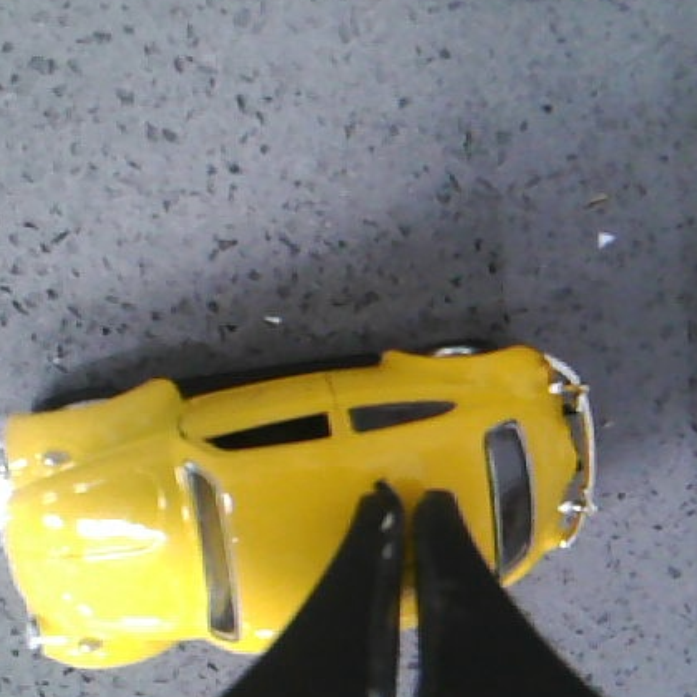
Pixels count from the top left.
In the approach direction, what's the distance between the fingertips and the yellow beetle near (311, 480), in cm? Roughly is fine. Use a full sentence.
The along-axis distance from the fingertips to the yellow beetle near (311, 480) works out to 1 cm.
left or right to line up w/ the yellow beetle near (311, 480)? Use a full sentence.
With the gripper as reference, the yellow beetle near (311, 480) sits to the left.
